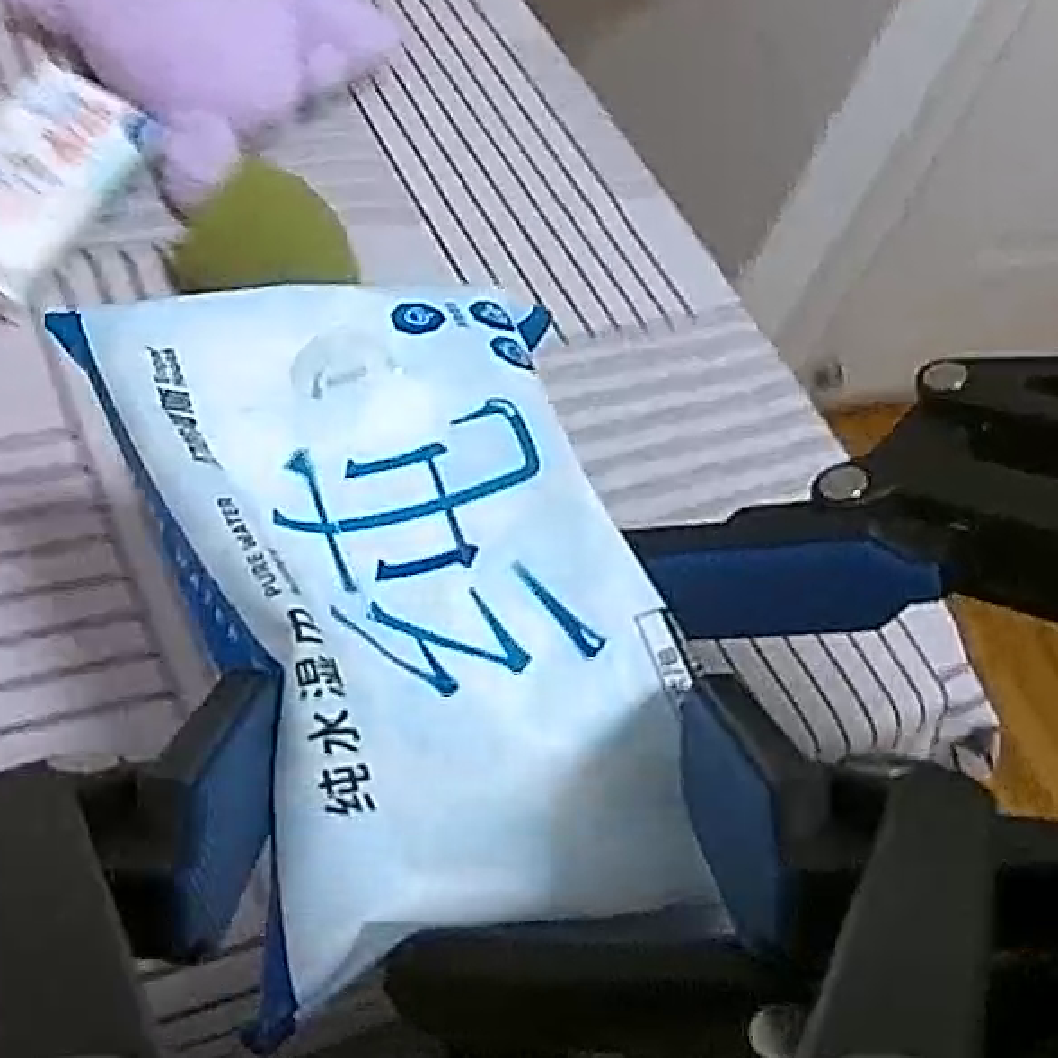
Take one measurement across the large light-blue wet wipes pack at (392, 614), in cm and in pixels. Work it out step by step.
True size ~ 5.5 cm
Edge pixels: (226, 664), (626, 544)
Size in the image = sqrt((626 - 226)**2 + (664 - 544)**2) = 418 px
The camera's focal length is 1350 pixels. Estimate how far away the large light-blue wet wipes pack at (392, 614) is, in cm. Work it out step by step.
Distance from the camera = focal length * true size / size in the image = 1350 * 5.5 / 418 = 17.8 cm
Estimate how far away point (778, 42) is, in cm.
102.3
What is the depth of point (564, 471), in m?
0.187
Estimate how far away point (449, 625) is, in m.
0.167
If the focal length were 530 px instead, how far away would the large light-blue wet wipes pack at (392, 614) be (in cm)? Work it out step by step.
Distance from the camera = focal length * true size / size in the image = 530 * 5.5 / 418 = 7.0 cm
